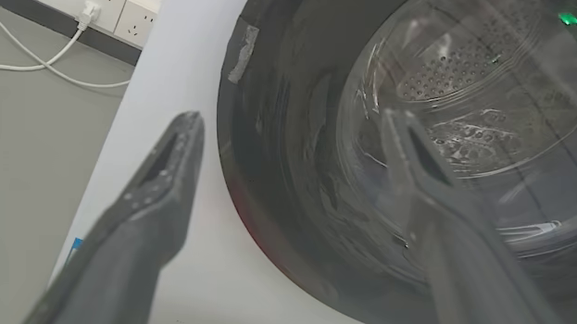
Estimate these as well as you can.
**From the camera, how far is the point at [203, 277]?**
54.6 centimetres

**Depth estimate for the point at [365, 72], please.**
40.0 centimetres

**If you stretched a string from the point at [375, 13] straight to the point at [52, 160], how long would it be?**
63.2 centimetres

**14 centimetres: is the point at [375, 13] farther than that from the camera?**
yes

